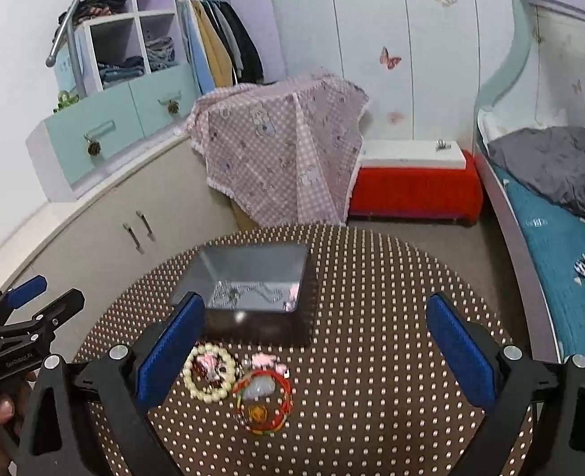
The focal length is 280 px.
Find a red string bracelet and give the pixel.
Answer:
[263, 401]

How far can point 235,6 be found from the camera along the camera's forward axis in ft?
3.826

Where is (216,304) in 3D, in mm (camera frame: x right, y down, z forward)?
(-74, 65, 258)

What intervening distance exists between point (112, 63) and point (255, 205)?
0.942m

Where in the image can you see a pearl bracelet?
(209,370)

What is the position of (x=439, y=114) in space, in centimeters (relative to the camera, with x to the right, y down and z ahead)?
(82.8, -69.1, 129.5)

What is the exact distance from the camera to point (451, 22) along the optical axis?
36.60 inches

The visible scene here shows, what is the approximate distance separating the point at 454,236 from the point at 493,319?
4.058ft

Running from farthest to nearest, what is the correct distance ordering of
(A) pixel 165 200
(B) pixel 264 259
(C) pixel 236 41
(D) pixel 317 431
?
(C) pixel 236 41, (A) pixel 165 200, (B) pixel 264 259, (D) pixel 317 431

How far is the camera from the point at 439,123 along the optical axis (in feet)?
4.355

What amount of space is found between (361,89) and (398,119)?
29.8 centimetres

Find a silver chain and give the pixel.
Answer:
(223,294)

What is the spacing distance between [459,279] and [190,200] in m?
1.012

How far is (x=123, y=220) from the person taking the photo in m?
0.784

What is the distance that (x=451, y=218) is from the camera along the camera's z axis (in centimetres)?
132.3

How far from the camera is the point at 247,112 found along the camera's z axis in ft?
3.112

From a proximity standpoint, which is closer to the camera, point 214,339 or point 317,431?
point 317,431

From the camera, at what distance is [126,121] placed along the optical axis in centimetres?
82.2

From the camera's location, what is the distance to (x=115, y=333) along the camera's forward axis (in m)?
0.329

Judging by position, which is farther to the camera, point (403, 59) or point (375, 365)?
point (403, 59)

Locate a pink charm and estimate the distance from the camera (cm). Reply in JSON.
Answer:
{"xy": [264, 360], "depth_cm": 26.4}

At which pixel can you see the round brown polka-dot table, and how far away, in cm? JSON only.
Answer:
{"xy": [382, 329], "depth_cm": 27.0}
